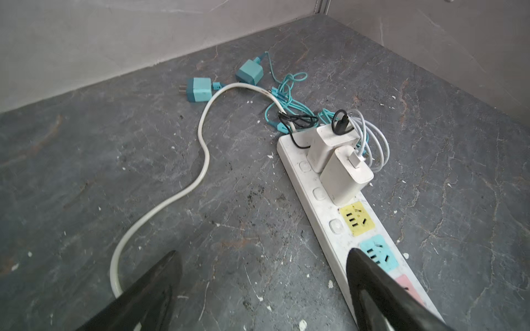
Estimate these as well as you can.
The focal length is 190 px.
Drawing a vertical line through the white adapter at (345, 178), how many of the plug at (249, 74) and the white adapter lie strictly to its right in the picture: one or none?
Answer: None
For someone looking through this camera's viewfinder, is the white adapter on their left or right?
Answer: Right
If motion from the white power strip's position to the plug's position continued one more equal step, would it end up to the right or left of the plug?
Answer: Left
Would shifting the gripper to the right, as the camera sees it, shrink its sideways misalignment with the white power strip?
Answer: Yes
